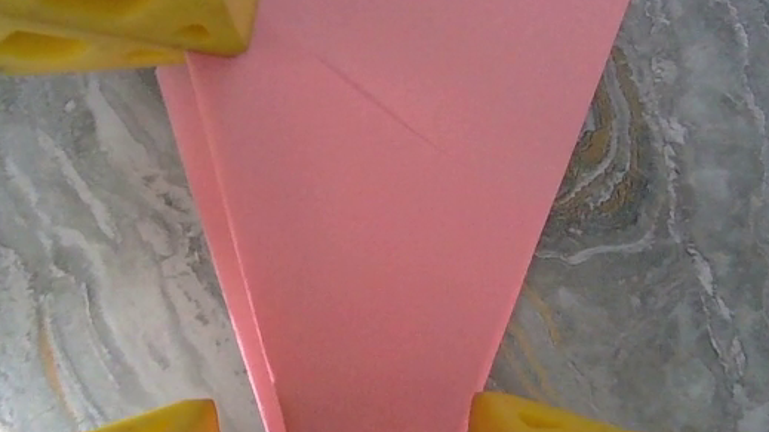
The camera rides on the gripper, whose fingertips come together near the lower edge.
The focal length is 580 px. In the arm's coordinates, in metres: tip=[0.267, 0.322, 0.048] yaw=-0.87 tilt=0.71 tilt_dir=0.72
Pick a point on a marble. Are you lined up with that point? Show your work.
Marble: at (43, 301)
Spot straight below the gripper: (347, 415)
Offset right in the image ≈ -0.067 m
Offset up in the image ≈ 0.025 m
Image right, in the arm's axes = (cos(yaw), sin(yaw)) = (cos(-0.87), sin(-0.87)) = (0.645, -0.764)
Image up, in the arm's axes = (-sin(yaw), cos(yaw)) = (0.764, 0.645)
Move = offset right · image right + offset up · image up = -0.067 · (0.645, -0.764) + 0.025 · (0.764, 0.645) = (-0.024, 0.067) m
Goal = tip + move = (0.267, 0.322) + (-0.024, 0.067) = (0.243, 0.389) m
Length of the move = √((-0.024)² + 0.067²) = 0.071 m
Lined up (within 0.02 m)? 0.071 ≥ 0.02, so no
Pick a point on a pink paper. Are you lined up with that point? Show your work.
Pink paper: at (375, 157)
Spot straight below the gripper: (347, 415)
Offset right in the image ≈ 0.008 m
Offset up in the image ≈ 0.051 m
Image right, in the arm's axes = (cos(yaw), sin(yaw)) = (cos(-0.87), sin(-0.87)) = (0.645, -0.764)
Image up, in the arm's axes = (-sin(yaw), cos(yaw)) = (0.764, 0.645)
Move = offset right · image right + offset up · image up = 0.008 · (0.645, -0.764) + 0.051 · (0.764, 0.645) = (0.044, 0.027) m
Goal = tip + move = (0.267, 0.322) + (0.044, 0.027) = (0.311, 0.349) m
Length of the move = √(0.044² + 0.027²) = 0.052 m
Lined up (within 0.02 m)? 0.052 ≥ 0.02, so no
